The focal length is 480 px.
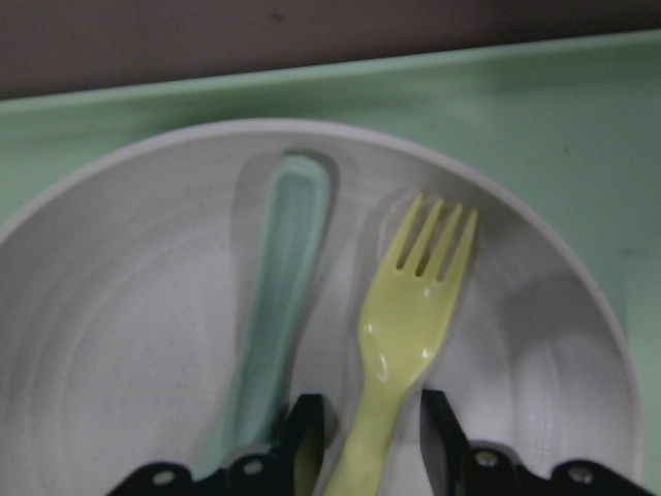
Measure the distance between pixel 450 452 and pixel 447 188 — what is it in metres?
0.067

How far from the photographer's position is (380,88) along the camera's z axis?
134mm

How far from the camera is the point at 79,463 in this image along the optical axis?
14.8 centimetres

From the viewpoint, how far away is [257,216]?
0.445 feet

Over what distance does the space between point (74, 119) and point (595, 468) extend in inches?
6.17

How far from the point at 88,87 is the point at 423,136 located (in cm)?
9.5

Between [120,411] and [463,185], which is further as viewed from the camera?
[120,411]

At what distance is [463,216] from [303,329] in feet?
0.185

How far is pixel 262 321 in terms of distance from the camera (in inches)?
5.52

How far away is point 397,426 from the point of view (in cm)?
14.8

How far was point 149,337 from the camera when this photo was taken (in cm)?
14.1

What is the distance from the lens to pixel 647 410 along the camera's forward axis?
156 mm

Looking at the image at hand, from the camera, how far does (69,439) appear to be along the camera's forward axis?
14.6 centimetres

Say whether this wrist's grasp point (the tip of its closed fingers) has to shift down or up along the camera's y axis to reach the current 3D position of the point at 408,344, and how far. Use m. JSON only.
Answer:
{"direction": "up", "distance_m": 0.031}

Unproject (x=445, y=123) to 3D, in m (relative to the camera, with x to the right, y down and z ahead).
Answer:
(0.032, -0.036, 0.136)

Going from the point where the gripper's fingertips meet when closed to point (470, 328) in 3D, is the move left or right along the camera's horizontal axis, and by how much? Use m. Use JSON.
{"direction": "right", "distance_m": 0.030}

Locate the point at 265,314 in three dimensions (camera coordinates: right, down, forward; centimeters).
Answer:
(-1.9, 1.9, 14.0)

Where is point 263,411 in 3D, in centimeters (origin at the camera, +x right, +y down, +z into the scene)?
(-2.1, 4.9, 14.5)

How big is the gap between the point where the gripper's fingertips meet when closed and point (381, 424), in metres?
0.020

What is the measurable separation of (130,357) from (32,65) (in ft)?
0.282

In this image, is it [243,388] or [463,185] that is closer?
[463,185]

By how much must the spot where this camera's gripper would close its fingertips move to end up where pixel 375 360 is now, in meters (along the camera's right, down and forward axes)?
(0.000, -0.026, -0.023)

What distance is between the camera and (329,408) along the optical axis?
0.487 ft

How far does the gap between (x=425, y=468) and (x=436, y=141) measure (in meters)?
0.103
